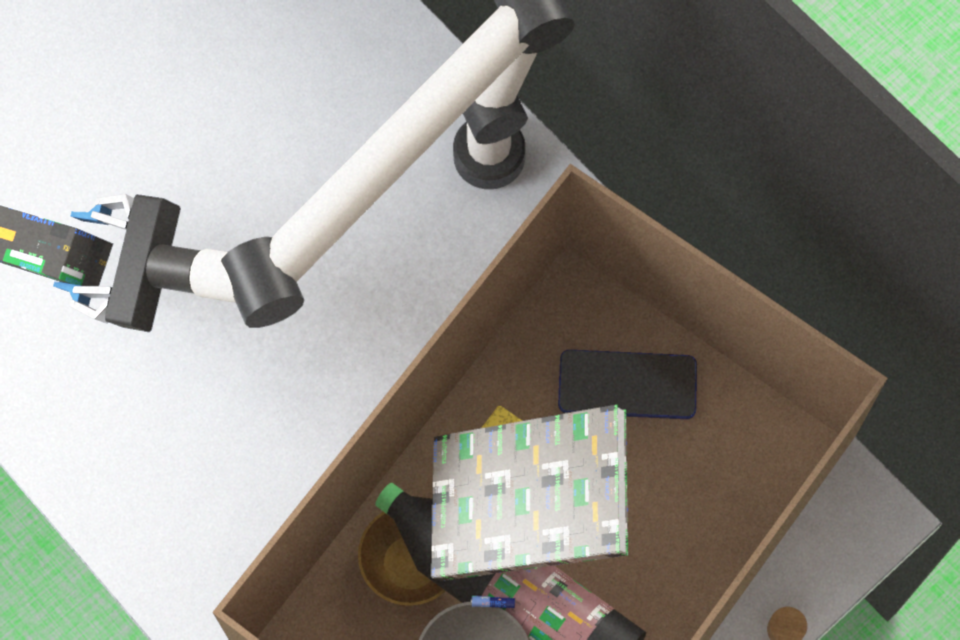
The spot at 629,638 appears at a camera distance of 2.2m.
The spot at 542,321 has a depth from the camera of 2.5m.
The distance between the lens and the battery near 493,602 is 2.2m.
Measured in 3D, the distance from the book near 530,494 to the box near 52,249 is 0.6m.
